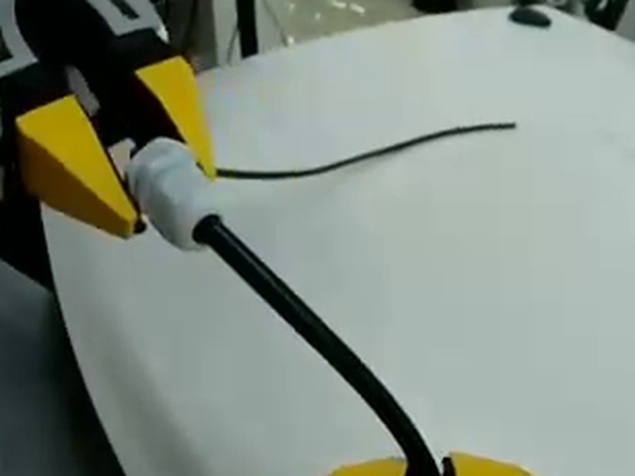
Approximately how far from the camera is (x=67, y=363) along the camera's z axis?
0.900ft

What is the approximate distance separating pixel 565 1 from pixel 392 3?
5.075 feet

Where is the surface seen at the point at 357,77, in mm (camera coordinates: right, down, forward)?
(47, -215, 556)

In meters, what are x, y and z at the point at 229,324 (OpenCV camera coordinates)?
(-0.060, 0.057, 0.286)

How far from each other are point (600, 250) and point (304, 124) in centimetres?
32.6

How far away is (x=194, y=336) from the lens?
280mm

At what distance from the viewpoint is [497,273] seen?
301 mm

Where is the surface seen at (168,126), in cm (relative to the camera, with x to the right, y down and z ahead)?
(-5.1, -3.6, 13.6)

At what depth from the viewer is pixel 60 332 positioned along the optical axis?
0.964 ft

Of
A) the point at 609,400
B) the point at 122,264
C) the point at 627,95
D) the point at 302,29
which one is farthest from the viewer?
the point at 302,29

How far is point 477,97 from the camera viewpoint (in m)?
0.508

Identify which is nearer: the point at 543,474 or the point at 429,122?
the point at 543,474

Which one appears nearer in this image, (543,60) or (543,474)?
(543,474)

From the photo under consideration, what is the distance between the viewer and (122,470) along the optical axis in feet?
0.731

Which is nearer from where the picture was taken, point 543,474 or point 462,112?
point 543,474

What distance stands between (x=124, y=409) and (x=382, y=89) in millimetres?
455

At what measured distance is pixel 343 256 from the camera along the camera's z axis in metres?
0.324

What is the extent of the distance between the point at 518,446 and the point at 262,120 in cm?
40.9

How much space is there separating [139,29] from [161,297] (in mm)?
202

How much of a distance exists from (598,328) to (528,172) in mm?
190

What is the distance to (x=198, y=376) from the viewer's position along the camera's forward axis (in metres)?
0.259

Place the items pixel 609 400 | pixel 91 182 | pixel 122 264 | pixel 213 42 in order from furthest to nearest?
1. pixel 213 42
2. pixel 122 264
3. pixel 609 400
4. pixel 91 182

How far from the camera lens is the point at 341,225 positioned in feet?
1.143
